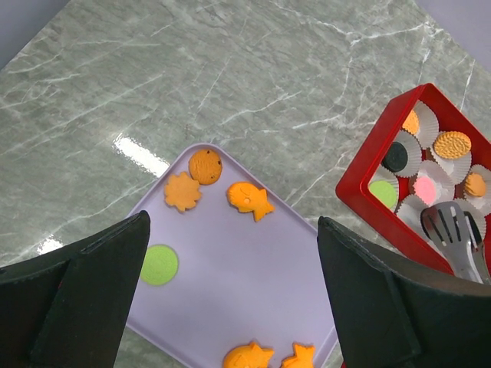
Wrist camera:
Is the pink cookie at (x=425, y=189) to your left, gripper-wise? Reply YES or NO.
NO
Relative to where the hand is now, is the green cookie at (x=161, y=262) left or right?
Looks like left.
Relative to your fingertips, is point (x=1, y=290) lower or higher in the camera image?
In the camera image, point (x=1, y=290) appears lower than the fingertips.
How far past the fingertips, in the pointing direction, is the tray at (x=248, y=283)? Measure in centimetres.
Around 6.2 cm to go.
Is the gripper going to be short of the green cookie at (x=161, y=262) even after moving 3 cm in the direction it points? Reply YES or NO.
YES
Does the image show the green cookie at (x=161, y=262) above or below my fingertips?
The green cookie at (x=161, y=262) appears below the fingertips in the image.
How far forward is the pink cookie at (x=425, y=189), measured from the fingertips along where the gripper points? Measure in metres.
About 0.210 m.
